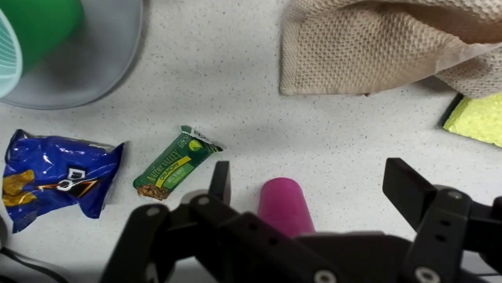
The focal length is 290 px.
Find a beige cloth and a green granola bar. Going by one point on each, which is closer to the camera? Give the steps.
Beige cloth: pixel (365, 46), depth ≈ 26.8 cm
Green granola bar: pixel (190, 148), depth ≈ 33.6 cm
Compare the depths: 26.8 < 33.6
Closer to the camera: beige cloth
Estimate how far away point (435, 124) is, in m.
0.335
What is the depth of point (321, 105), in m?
0.327
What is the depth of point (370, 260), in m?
0.085
